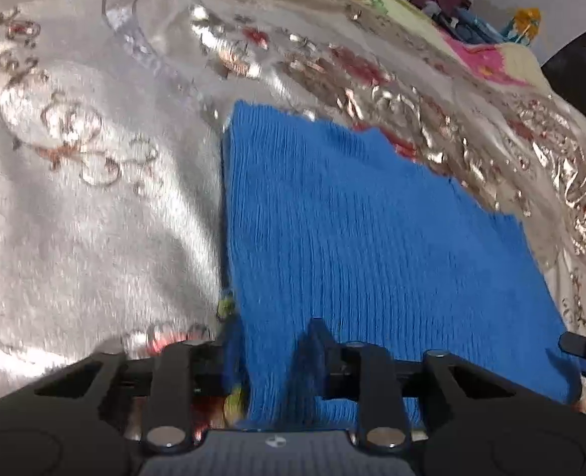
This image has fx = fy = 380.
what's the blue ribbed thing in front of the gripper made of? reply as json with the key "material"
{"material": "fabric"}
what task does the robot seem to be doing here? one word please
folding
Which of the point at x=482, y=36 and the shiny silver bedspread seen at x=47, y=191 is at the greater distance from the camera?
point at x=482, y=36
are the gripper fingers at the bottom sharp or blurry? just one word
blurry
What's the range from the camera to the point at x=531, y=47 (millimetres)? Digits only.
1400
